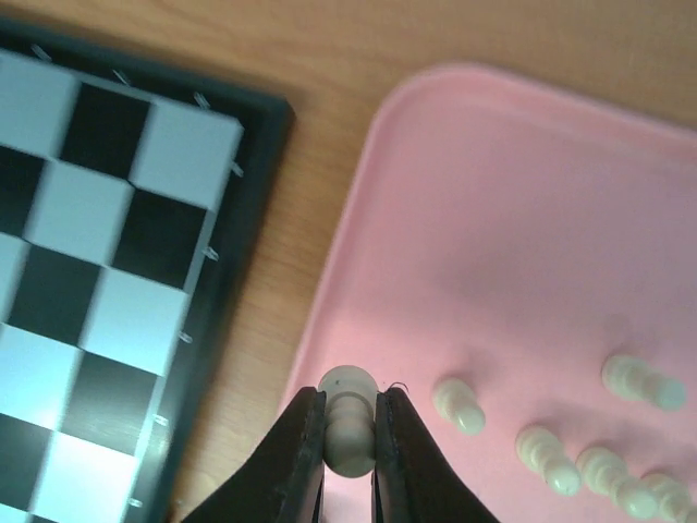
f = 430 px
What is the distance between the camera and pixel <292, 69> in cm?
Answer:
Approximately 17.0cm.
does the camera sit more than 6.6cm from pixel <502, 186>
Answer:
Yes.
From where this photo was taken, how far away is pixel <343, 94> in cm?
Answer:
Approximately 16.9cm.
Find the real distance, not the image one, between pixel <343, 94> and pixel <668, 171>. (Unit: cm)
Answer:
Approximately 12.8cm.
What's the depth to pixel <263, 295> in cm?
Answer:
Approximately 16.9cm.
